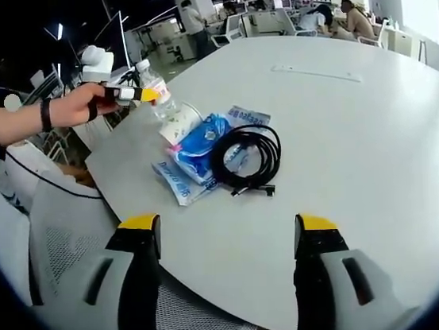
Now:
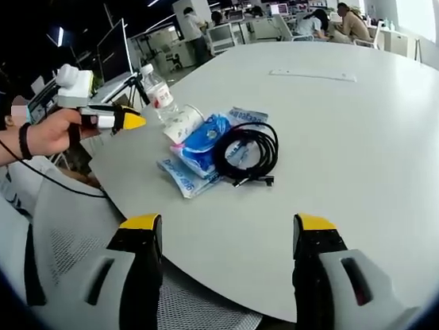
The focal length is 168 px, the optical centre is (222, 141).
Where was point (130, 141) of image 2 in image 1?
[127, 139]
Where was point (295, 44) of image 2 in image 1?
[298, 39]
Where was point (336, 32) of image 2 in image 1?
[339, 28]
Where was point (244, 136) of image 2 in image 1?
[244, 139]
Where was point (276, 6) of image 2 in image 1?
[279, 0]
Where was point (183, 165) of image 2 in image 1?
[179, 170]
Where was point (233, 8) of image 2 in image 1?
[236, 1]
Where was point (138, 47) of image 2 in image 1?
[139, 39]
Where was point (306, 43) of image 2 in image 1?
[310, 38]
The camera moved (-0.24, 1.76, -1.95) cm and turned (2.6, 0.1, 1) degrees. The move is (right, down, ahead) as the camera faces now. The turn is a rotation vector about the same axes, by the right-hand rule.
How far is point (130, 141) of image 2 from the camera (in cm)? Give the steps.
Same point in image 1: (127, 139)
Lens distortion: too large to triangulate
Depth: about 45.4 cm
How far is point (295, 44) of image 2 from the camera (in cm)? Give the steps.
Same point in image 1: (298, 39)
Lens distortion: too large to triangulate
Depth: about 79.5 cm
